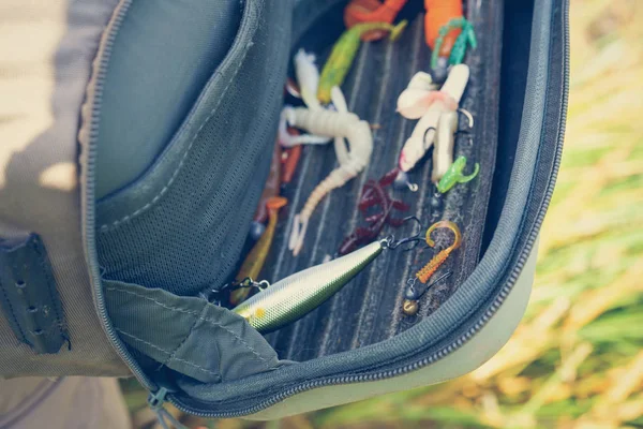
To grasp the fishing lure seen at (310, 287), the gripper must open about 1.8cm.
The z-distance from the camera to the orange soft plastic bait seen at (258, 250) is 52.2cm.
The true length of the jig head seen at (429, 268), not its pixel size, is 4.8cm.
